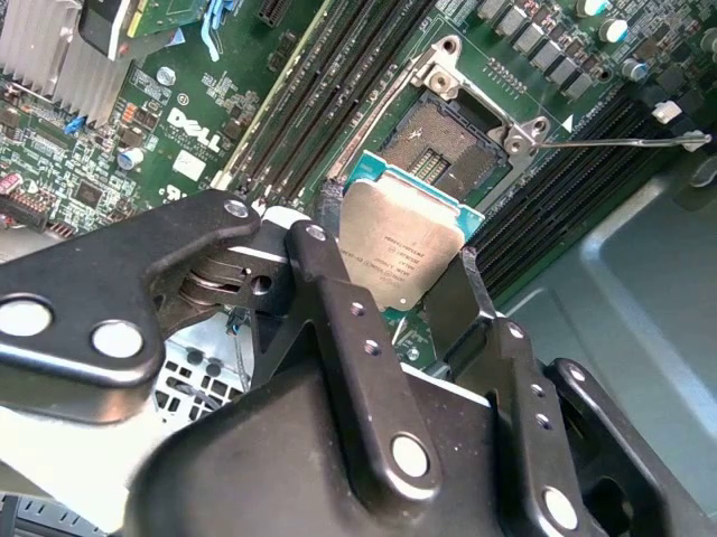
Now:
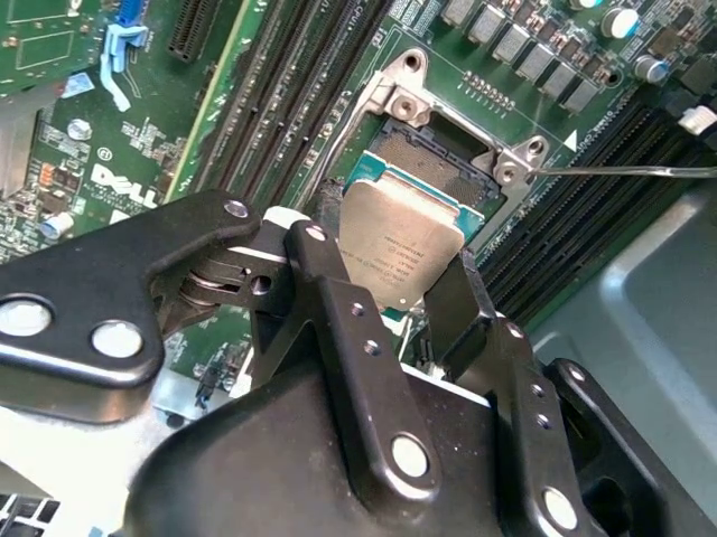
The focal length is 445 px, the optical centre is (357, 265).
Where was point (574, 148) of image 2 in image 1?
[569, 129]
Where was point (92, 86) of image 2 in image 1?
[183, 40]
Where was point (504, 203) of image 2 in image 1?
[510, 171]
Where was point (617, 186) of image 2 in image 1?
[604, 162]
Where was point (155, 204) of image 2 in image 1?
[218, 147]
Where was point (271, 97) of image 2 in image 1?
[332, 64]
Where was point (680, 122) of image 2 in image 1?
[653, 113]
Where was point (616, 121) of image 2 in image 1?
[604, 110]
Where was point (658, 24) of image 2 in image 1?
[642, 34]
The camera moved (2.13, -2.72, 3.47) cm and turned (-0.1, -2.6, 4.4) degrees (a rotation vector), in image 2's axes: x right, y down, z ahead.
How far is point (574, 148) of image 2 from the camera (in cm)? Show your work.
Same point in image 1: (569, 129)
Lens distortion: small
Without the rotation = (569, 129) rotated by (0.1, 2.6, -4.4) degrees = (583, 108)
Parallax in y = 108 - 148 = -40 px
Pixels from centre = 108 - 265 = -157 px
Depth = (focal length × move down - pixels from centre × move ahead) / parallax = (445 × (-2.72) - (-157) × 3.47) / (-40) = (-1210.4 - (-544.79)) / (-40) = -665.61 / (-40) = 16.6 cm
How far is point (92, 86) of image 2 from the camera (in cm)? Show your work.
Same point in image 1: (183, 40)
Lens distortion: small
Without the rotation = (183, 40) rotated by (0.1, 2.6, -4.4) degrees = (189, 56)
Parallax in x = 189 - 92 = 97 px
Pixels from centre = 189 - 357 = -168 px
Depth = (focal length × move right - pixels from centre × move ahead) / parallax = (445 × 2.13 - (-168) × 3.47) / 97 = (947.85 - (-582.96)) / 97 = 1530.81 / 97 = 15.8 cm
